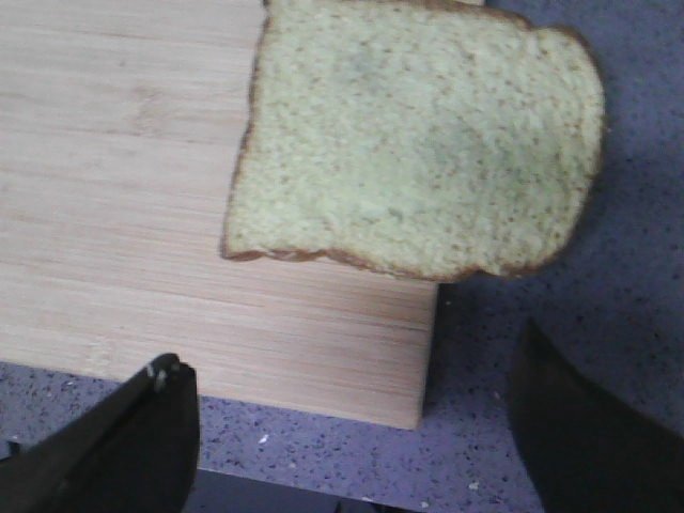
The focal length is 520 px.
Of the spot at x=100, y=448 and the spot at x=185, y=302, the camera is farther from the spot at x=185, y=302.
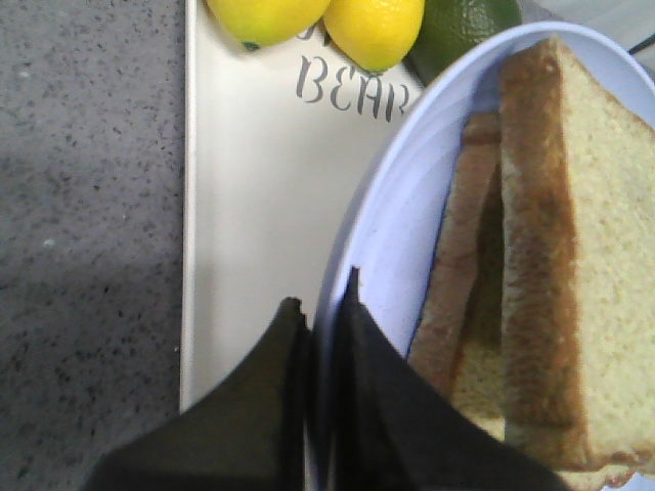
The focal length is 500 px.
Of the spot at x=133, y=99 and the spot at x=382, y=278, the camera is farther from the spot at x=133, y=99.
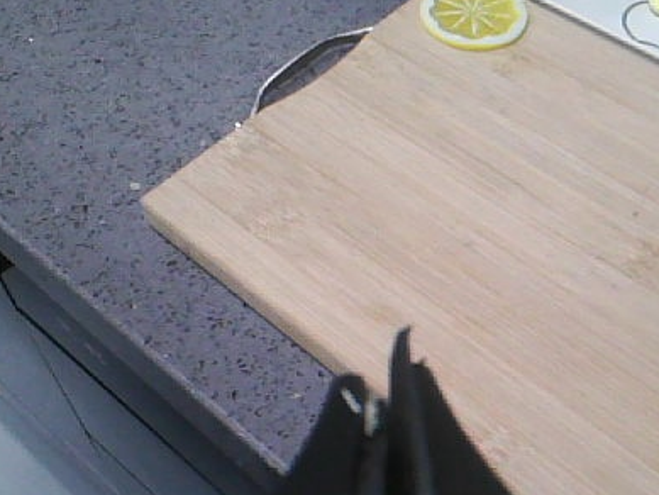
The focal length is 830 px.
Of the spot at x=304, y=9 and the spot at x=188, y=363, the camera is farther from the spot at x=304, y=9.
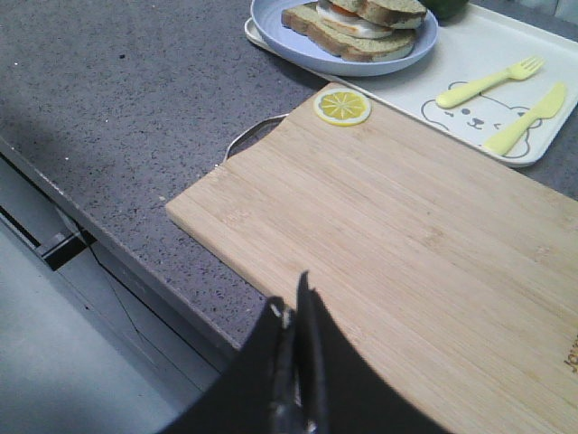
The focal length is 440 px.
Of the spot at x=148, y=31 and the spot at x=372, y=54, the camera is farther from the spot at x=148, y=31.
